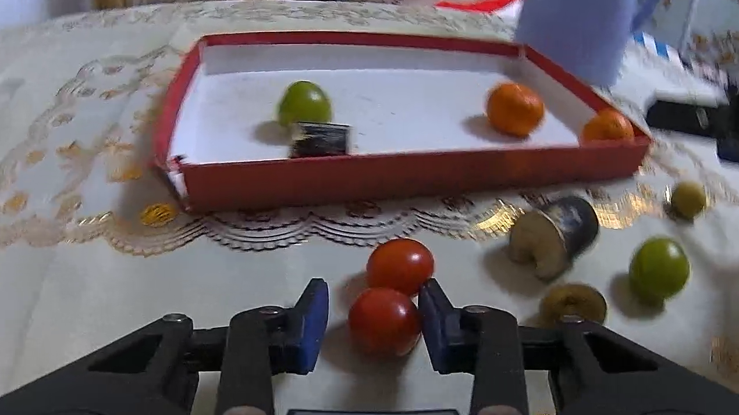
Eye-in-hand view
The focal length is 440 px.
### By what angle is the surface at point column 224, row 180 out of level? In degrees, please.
81°

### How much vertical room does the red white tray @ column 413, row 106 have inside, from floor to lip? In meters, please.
0.03 meters

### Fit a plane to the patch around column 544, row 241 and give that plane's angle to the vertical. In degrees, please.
1°

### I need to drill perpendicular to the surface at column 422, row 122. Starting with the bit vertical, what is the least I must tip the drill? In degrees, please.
1°

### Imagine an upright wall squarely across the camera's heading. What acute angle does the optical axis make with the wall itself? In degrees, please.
52°

